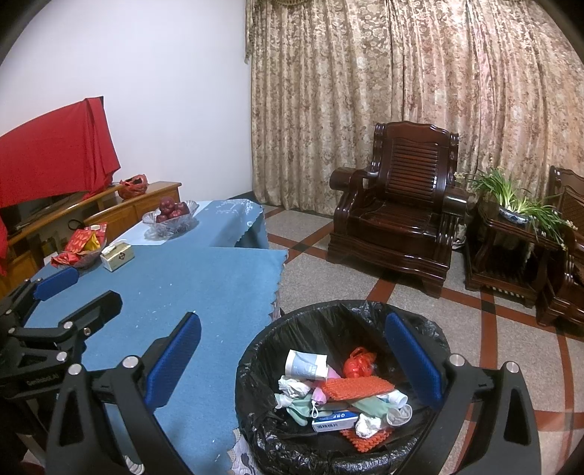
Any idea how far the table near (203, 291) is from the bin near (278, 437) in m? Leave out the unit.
0.41
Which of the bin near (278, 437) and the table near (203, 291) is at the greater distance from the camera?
table
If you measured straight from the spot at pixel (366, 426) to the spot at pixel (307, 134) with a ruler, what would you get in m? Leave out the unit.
2.40
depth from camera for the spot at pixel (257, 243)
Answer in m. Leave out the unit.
1.34
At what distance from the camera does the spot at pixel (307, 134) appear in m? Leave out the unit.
2.23
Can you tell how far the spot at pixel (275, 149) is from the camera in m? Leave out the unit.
2.51
